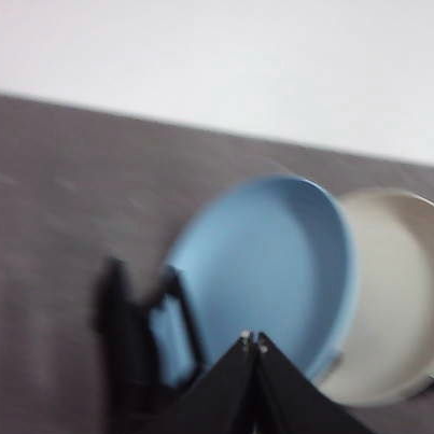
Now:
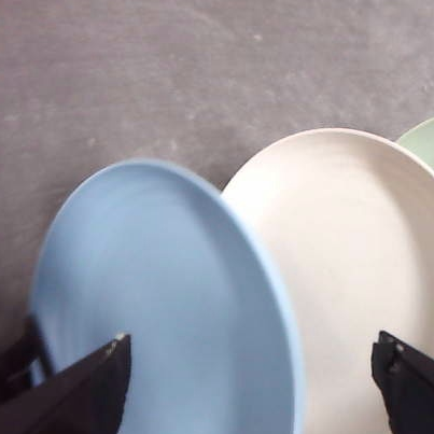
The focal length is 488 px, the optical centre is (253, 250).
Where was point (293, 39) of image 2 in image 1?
[340, 185]
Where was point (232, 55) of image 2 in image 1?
hidden
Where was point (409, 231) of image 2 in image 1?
[423, 249]
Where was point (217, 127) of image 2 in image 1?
hidden
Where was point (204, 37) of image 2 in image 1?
[277, 172]
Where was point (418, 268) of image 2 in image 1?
[429, 272]
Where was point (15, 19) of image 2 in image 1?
[156, 140]
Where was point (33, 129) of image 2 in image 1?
[161, 197]
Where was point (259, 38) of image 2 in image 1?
[315, 179]
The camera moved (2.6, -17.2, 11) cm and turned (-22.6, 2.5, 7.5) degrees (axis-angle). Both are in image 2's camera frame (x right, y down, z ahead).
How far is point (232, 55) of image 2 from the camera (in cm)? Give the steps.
In image 1: hidden, so can't triangulate
Estimated depth: about 55.9 cm
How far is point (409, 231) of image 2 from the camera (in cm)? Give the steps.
In image 1: (423, 249)
Lens distortion: small
With the camera's turn undone = (423, 249) rotated by (22.6, -2.5, -7.5) degrees = (399, 24)
Shift in y = 24 - 231 = -207 px
Pixels from centre = 24 - 250 = -226 px
Depth = (focal length * move down - pixels from centre * move ahead) / shift = (488 * (-17.2) - (-226) * 11) / (-207) = (-8393.6 - (-2486)) / (-207) = -5907.6 / (-207) = 28.5 cm
